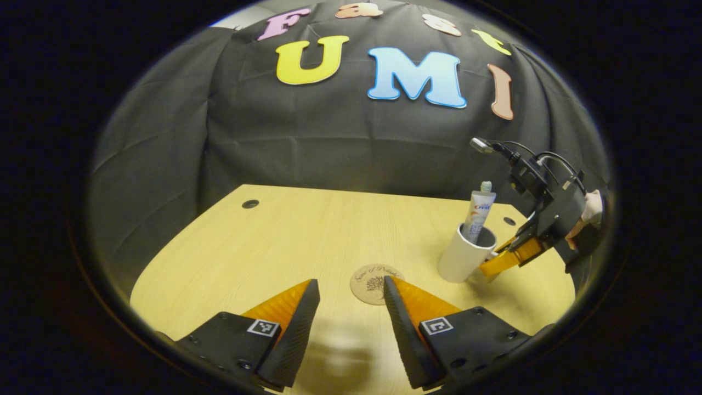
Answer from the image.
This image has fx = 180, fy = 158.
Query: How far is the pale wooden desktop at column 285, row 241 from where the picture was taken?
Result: 0.364 m.
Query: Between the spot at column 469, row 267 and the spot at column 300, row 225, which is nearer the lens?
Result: The spot at column 469, row 267.
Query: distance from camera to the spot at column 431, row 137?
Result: 0.563 m.
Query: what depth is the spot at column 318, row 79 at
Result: 0.494 m.
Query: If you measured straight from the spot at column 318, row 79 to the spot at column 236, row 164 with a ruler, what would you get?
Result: 0.540 m.
